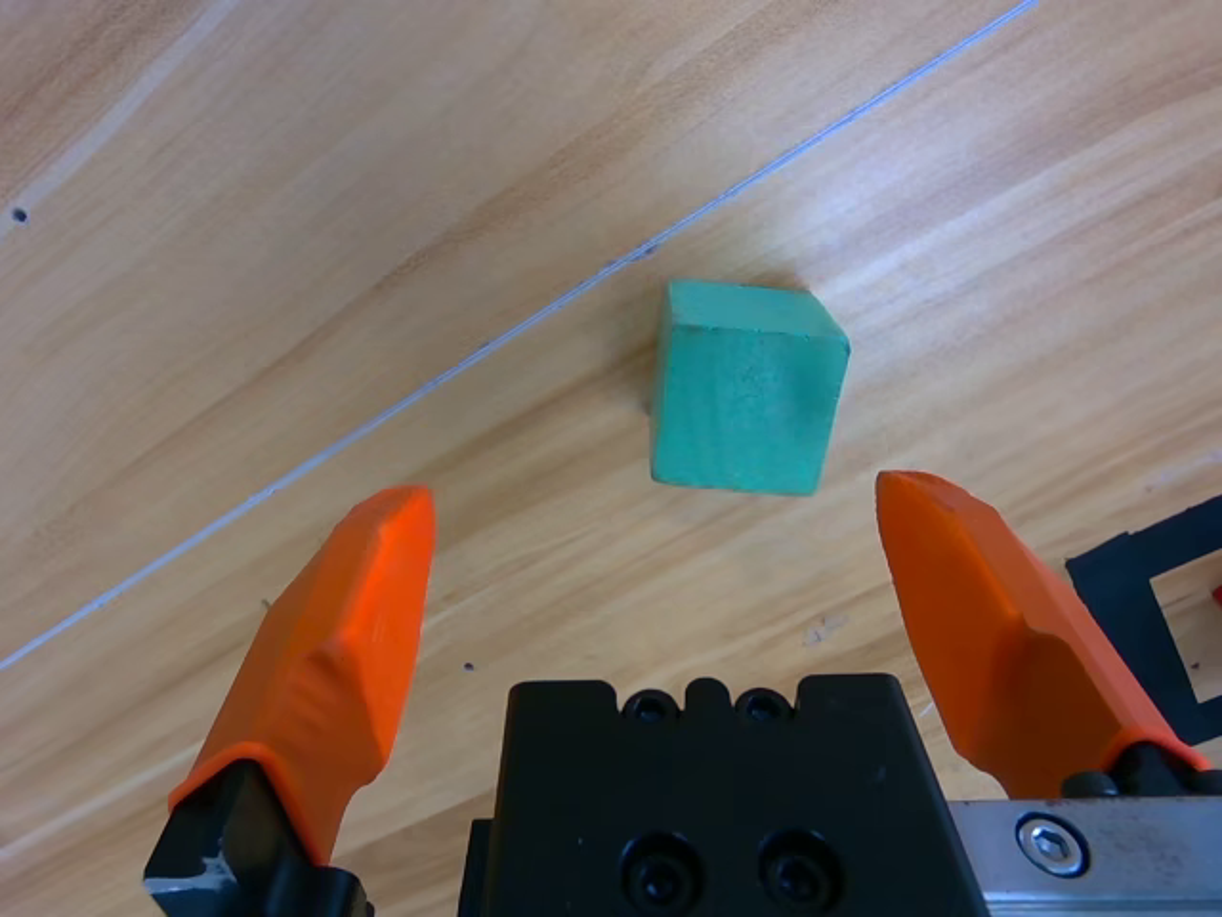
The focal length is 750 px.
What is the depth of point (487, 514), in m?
0.235
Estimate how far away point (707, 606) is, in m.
0.249
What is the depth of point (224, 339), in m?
0.211
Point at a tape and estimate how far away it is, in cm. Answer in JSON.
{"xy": [1146, 574], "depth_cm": 23.7}
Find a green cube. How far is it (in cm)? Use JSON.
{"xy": [745, 384], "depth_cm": 17.0}
